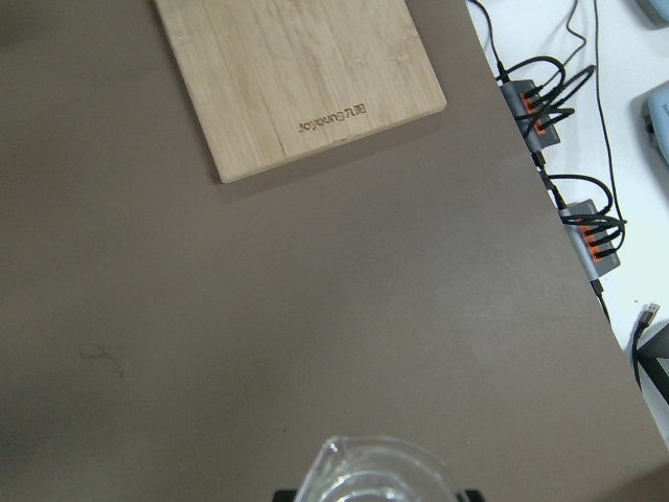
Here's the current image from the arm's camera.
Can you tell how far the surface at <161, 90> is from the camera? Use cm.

46.9

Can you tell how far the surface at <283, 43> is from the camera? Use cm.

47.5

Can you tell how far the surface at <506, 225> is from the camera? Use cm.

49.9

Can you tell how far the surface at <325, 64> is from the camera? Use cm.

47.8

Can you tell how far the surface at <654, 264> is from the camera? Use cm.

63.0

